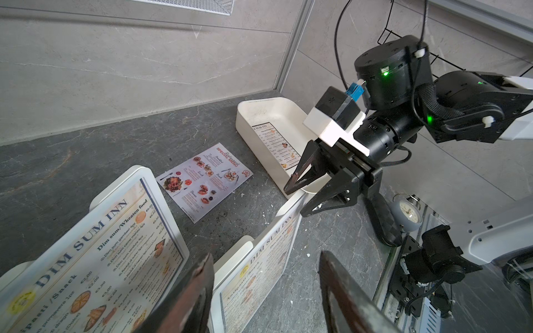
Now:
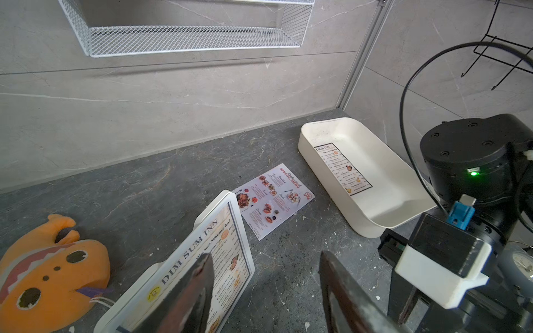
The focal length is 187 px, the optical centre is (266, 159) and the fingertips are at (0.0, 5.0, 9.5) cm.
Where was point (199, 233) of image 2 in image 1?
[98, 218]
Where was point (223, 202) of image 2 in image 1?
[132, 179]
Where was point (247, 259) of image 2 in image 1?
[177, 242]
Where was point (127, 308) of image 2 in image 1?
out of view
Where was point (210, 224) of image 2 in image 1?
[115, 206]
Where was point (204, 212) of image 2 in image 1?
[104, 192]
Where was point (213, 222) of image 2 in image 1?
[120, 203]
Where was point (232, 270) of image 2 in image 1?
[158, 257]
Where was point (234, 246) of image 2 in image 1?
[158, 230]
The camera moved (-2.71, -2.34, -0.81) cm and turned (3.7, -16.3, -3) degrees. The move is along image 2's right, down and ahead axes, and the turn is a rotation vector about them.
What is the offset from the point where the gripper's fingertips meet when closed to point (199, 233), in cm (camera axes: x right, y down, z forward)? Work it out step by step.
In image 1: (98, 218)
Lens distortion: small
With the camera's turn undone = (98, 218) rotated by (-3.7, 16.3, 3) degrees = (172, 213)
Parallax in x = 172 - 199 = -27 px
Pixels from centre = 172 - 266 = -94 px
Depth = (focal length * move right - pixels from centre * move ahead) / parallax = (187 * (-2.71) - (-94) * (-0.81)) / (-27) = (-506.77 - 76.14) / (-27) = -582.91 / (-27) = 21.6 cm
Right of the camera ~ -7.7 cm
Down from the camera ~ 8.1 cm
From the fingertips = (right, down, depth) - fingertips = (-7.7, 8.1, 21.6) - (0.0, 5.0, 9.5) = (-7.7, 3.1, 12.1) cm
Between the fingers? no
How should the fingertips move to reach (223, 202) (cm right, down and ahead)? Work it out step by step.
In image 1: (132, 179)
Lens distortion: small
With the camera's turn undone = (132, 179) rotated by (-3.7, 16.3, 3) degrees = (199, 183)
Parallax in x = 199 - 223 = -24 px
Pixels from centre = 199 - 266 = -67 px
Depth = (focal length * move right - pixels from centre * move ahead) / parallax = (187 * (-2.71) - (-67) * (-0.81)) / (-24) = (-506.77 - 54.27) / (-24) = -561.04 / (-24) = 23.4 cm
Right of the camera ~ -5.4 cm
Down from the camera ~ 5.1 cm
From the fingertips = (right, down, depth) - fingertips = (-5.4, 5.1, 23.4) - (0.0, 5.0, 9.5) = (-5.4, 0.1, 13.9) cm
Between the fingers? no
